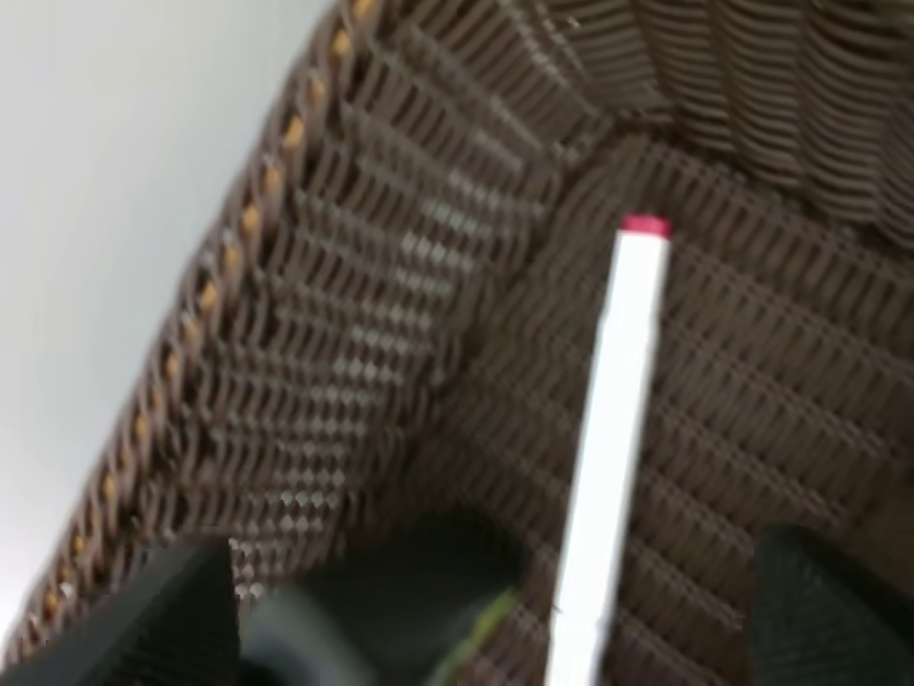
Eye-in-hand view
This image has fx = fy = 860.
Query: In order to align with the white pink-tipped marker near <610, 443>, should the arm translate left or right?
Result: right
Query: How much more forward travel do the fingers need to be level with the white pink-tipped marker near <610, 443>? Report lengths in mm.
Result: around 117 mm
